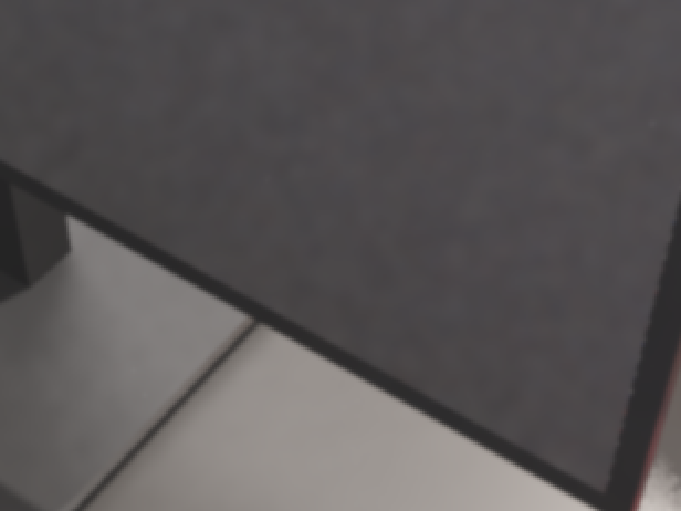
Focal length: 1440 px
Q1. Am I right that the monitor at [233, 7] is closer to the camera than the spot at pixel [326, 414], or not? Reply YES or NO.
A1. YES

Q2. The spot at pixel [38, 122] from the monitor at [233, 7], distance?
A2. ~0.123m

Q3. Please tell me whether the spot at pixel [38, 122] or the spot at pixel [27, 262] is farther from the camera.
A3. the spot at pixel [27, 262]

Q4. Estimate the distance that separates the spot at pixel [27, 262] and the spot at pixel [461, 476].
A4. ~0.189m

